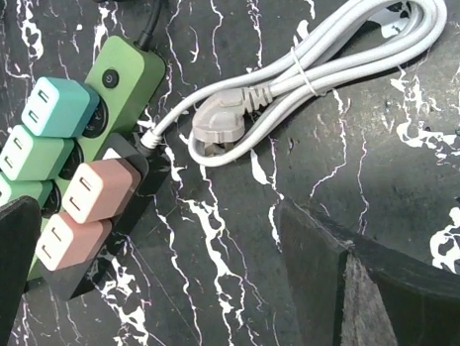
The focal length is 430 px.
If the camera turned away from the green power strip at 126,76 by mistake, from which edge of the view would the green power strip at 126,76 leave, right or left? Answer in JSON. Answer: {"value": "left"}
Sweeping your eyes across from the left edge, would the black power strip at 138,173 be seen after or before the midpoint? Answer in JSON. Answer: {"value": "before"}
